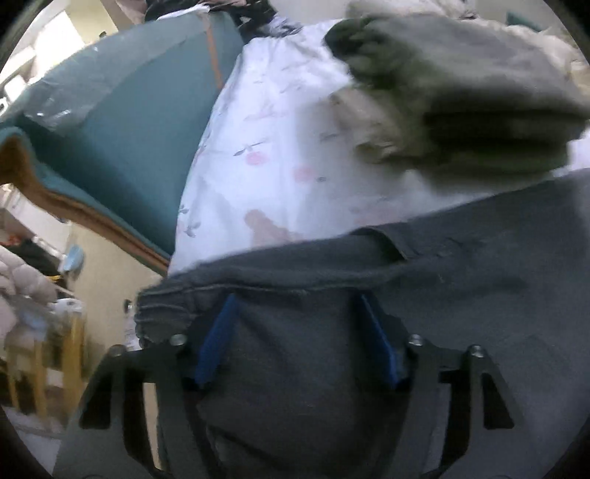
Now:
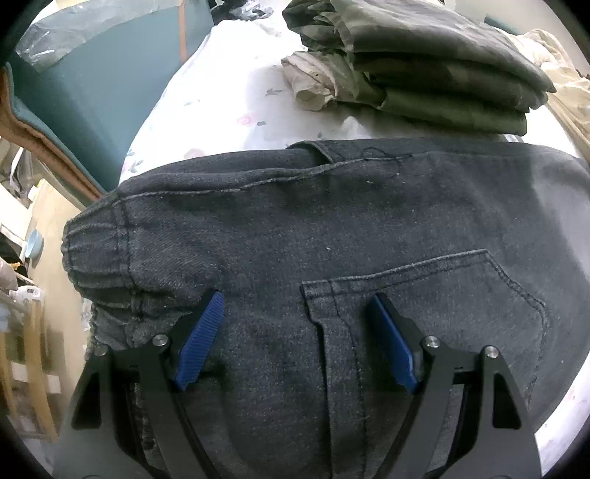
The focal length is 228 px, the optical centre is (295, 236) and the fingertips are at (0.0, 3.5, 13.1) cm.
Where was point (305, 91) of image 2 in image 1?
[365, 144]
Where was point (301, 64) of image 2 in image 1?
[354, 104]
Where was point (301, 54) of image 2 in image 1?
[352, 90]
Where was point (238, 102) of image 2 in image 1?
[291, 152]
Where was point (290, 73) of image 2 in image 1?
[343, 115]
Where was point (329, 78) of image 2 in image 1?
[391, 128]
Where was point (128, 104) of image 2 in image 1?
[168, 150]
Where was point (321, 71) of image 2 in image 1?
[381, 119]
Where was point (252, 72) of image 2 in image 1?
[299, 109]
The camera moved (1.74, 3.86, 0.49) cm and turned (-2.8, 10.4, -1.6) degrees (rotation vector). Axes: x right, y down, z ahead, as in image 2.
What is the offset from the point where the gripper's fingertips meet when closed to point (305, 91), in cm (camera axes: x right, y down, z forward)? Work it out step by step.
Match in image 1: (365, 144)
Lens distortion: too large to triangulate
Estimated depth ≈ 15.8 cm
Right of the camera ≈ 0.8 cm
Down from the camera ≈ -11.8 cm
From the fingertips = (right, down, depth) − fingertips = (0.8, -11.8, 15.8) − (0.0, 3.5, 13.1) = (0.8, -15.3, 2.7) cm
Would the fingertips close on that exact spot? no
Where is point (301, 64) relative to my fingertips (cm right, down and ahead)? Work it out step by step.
Match in image 1: (354, 104)
Lens distortion: too large to triangulate
Estimated depth ≈ 16.1 cm
Right of the camera ≈ 0.5 cm
Down from the camera ≈ -15.4 cm
From the fingertips = (right, down, depth) − fingertips = (0.5, -15.4, 16.1) − (0.0, 3.5, 13.1) = (0.5, -18.9, 3.0) cm
Would the fingertips close on that exact spot? no
